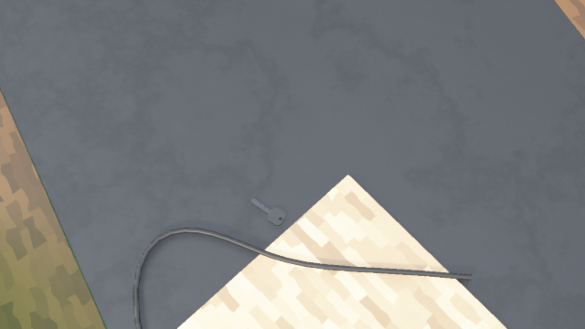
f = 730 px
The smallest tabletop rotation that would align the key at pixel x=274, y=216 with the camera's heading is 54°.
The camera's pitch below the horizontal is 69°.
